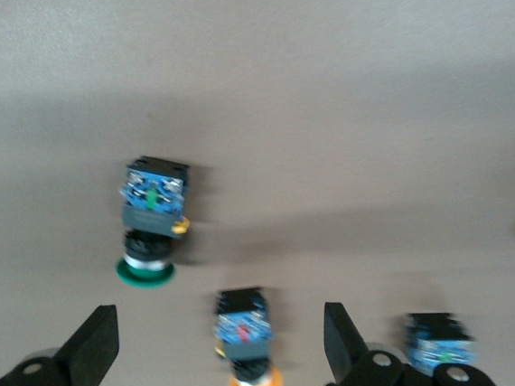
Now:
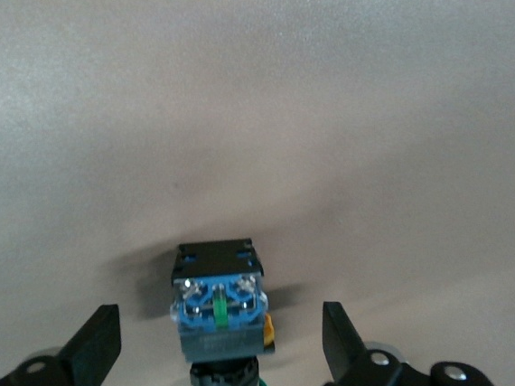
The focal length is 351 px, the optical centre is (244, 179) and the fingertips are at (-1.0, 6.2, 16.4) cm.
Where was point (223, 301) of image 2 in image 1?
[154, 192]
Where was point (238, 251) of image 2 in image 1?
[175, 168]
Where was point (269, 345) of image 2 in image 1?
[178, 234]
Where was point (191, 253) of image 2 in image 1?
[144, 160]
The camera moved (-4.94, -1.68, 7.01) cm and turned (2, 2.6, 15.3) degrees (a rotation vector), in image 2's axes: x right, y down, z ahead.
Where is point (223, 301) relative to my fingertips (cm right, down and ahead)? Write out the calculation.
Match in image 1: (154, 192)
Lens distortion: small
Corrected for the turn = (154, 192) rotated by (-2, -2.6, -15.3) degrees = (145, 230)
Disparity in x = 145 - 223 = -78 px
Pixels from centre = 145 - 244 = -99 px
Depth = (focal length * move right - pixels from centre * move ahead) / disparity = (351 * (-4.94) - (-99) * 7.01) / (-78) = (-1733.94 - (-693.99)) / (-78) = -1039.95 / (-78) = 13.3 cm
Right of the camera = (x - centre x) * depth / focal length = (223 - 244) * 13.3 / 351 = -0.8 cm
Down from the camera = (y - centre y) * depth / focal length = (301 - 179) * 13.3 / 351 = 4.6 cm
Offset = (right, down, depth) - fingertips = (-0.8, 4.6, 13.3) - (-1.0, 6.2, 16.4) = (0.2, -1.6, -3.1) cm
Is that point where the fingertips would close? no
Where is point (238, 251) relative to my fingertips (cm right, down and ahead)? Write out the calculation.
Match in image 1: (175, 168)
Lens distortion: small
Corrected for the turn = (175, 168) rotated by (-2, -2.6, -15.3) degrees = (160, 201)
Disparity in x = 160 - 238 = -78 px
Pixels from centre = 160 - 244 = -84 px
Depth = (focal length * move right - pixels from centre * move ahead) / disparity = (351 * (-4.94) - (-84) * 7.01) / (-78) = (-1733.94 - (-588.84)) / (-78) = -1145.1 / (-78) = 14.7 cm
Right of the camera = (x - centre x) * depth / focal length = (238 - 244) * 14.7 / 351 = -0.3 cm
Down from the camera = (y - centre y) * depth / focal length = (251 - 179) * 14.7 / 351 = 3.0 cm
Offset = (right, down, depth) - fingertips = (-0.3, 3.0, 14.7) - (-1.0, 6.2, 16.4) = (0.7, -3.2, -1.7) cm
Is that point where the fingertips would close? no
